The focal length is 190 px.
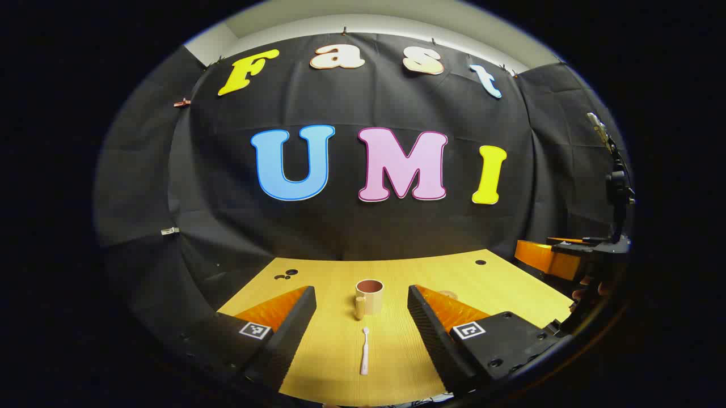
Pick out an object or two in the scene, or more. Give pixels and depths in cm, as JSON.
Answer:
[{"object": "desktop", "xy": [499, 283], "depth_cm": 48.9}]

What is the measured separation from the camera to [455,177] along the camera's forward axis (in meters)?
0.647

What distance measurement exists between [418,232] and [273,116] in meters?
0.781

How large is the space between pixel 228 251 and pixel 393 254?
0.721 metres

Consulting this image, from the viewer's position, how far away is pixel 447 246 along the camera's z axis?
0.734 metres

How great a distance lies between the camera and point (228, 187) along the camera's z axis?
601 mm

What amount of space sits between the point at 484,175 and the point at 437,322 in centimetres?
77.7

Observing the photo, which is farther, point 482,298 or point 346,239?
point 346,239

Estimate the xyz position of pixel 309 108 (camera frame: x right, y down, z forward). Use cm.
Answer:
(-19.3, -42.2, 56.0)

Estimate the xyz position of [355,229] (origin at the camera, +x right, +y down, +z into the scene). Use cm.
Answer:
(-2.1, 9.3, 69.5)

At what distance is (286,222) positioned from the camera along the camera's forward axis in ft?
2.186

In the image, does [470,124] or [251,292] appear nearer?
[251,292]

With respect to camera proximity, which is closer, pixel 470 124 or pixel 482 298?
pixel 482 298

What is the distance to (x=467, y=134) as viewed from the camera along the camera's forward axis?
0.602 metres

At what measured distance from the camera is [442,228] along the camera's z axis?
708 millimetres

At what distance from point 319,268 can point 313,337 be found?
1.244ft

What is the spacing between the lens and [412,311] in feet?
0.410

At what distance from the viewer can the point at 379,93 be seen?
21.76 inches
